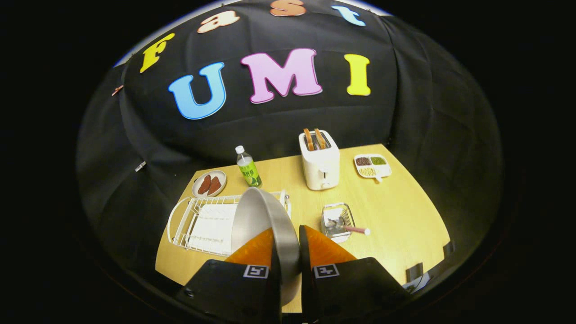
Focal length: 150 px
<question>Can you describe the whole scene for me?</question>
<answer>A fisheye view shows a light wooden table set with kitchen things, including a white toaster, a green bottle, a white rack, a plate of reddish-brown food and a small divided dish. A black and orange gripper reaches in from the bottom, with a rounded metallic-grey object at its jaws. Behind the table hangs a black cloth with colorful letters spelling "Fast UMI".</answer>
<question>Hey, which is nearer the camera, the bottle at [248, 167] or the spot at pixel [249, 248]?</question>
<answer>The spot at pixel [249, 248].</answer>
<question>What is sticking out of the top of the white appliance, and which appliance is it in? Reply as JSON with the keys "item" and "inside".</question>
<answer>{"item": "slices of bread", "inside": "toaster"}</answer>
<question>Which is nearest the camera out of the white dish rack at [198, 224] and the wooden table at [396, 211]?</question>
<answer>The wooden table.</answer>
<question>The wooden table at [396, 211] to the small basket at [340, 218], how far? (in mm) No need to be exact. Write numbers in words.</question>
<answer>Two hundred nine millimetres.</answer>
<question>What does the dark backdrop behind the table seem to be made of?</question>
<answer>Black fabric</answer>
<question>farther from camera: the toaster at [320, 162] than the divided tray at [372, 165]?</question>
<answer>No.</answer>
